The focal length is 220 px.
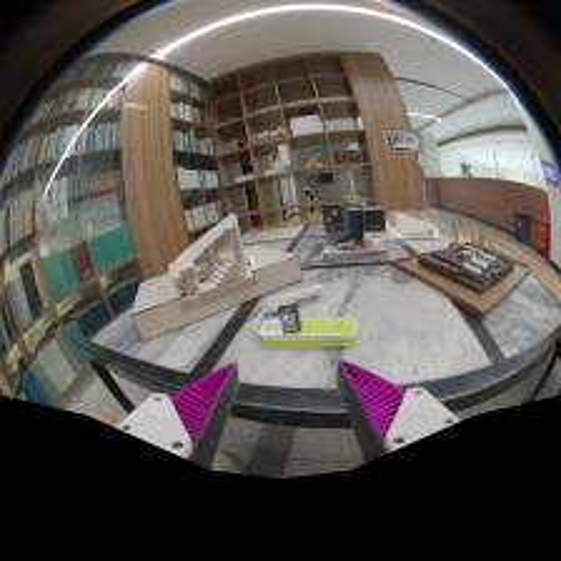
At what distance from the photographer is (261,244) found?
1406 mm

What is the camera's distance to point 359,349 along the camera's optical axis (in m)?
0.381

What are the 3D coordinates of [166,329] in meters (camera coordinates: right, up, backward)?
(-0.317, -0.136, -0.537)

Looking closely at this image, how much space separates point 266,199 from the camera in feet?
10.960

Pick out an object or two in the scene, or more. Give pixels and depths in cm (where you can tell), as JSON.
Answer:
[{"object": "charger", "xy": [284, 316], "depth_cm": 41.6}, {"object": "flat wooden tray", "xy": [474, 301]}, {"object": "round grey table", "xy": [376, 326], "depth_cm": 43.2}, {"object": "power strip", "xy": [306, 329], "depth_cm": 42.6}]

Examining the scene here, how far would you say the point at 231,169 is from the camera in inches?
130.70

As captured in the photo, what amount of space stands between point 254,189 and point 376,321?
386.6 cm

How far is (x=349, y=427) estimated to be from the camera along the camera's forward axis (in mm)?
266

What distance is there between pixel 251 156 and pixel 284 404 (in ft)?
10.365

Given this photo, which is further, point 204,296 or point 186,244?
point 186,244

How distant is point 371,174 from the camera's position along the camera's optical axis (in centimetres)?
253.3

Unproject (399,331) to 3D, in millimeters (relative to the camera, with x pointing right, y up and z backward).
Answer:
(245, -107, -397)

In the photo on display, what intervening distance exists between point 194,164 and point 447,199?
23.555 ft

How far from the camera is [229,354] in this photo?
1.413 ft

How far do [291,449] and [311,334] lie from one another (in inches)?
19.74

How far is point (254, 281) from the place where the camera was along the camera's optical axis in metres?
0.655

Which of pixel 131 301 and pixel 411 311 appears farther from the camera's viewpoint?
pixel 131 301

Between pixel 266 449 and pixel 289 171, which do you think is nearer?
pixel 266 449
